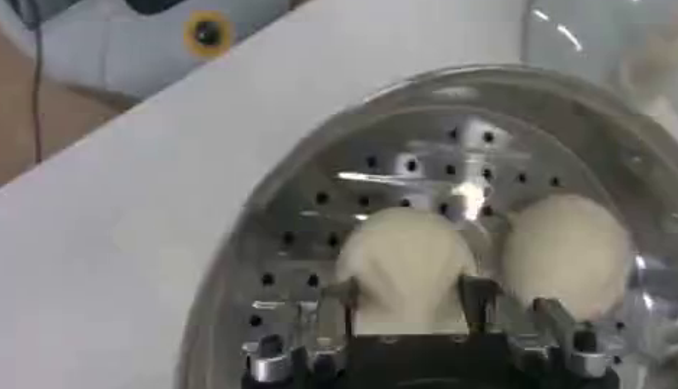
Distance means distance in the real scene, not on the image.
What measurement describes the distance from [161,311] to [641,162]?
359mm

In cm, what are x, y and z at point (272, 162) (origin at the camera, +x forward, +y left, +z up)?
(41.7, 5.5, 2.7)

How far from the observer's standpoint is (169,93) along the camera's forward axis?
1.333 ft

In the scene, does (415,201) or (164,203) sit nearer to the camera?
(415,201)

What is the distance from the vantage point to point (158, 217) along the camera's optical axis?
400 millimetres

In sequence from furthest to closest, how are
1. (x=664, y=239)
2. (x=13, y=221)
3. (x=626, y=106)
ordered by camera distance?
(x=13, y=221)
(x=664, y=239)
(x=626, y=106)

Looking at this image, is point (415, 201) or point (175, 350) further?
point (175, 350)

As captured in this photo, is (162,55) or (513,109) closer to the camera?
(513,109)

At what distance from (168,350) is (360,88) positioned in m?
0.27

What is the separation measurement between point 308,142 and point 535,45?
1.190 feet

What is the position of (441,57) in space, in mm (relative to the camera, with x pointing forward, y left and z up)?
(449, -99, 132)

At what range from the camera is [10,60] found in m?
1.20

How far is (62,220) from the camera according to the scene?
0.39 meters

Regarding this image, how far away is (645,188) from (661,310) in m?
0.09

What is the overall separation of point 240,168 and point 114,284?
0.13m

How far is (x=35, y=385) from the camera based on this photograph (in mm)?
386

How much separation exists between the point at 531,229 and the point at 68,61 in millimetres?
1005

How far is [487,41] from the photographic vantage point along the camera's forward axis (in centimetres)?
45.8

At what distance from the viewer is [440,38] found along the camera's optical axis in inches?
17.72

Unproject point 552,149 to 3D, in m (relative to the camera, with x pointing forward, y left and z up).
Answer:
(0.296, -0.138, 0.029)

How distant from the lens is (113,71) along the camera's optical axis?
99.0 cm

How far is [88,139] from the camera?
0.40 metres

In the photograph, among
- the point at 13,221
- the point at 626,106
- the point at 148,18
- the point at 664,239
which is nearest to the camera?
the point at 626,106
